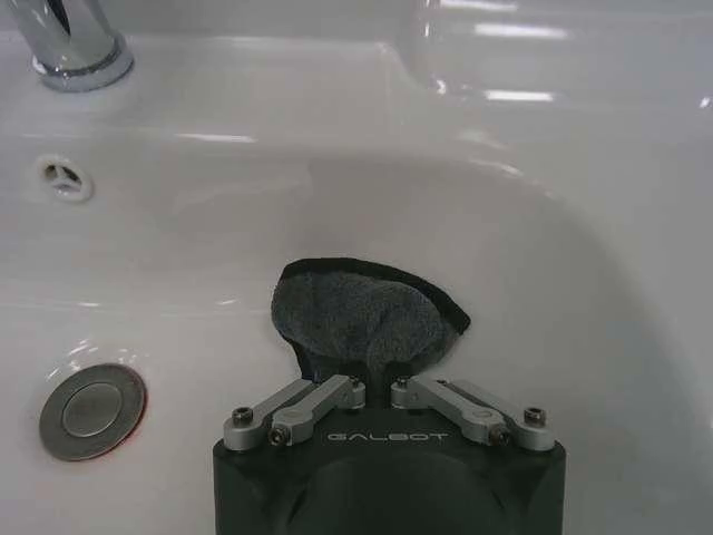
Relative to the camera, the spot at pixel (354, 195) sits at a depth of twenty-three centimetres.
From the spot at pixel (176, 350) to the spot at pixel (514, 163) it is twenty-one centimetres.
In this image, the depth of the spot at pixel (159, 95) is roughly twenty-three centimetres.
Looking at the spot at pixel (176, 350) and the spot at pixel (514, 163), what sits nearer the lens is the spot at pixel (514, 163).
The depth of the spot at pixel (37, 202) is twenty-four centimetres.
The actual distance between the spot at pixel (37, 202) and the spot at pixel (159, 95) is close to ten centimetres.
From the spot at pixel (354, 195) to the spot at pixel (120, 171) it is thirteen centimetres.
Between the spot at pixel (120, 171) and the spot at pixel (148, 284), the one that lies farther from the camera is the spot at pixel (148, 284).
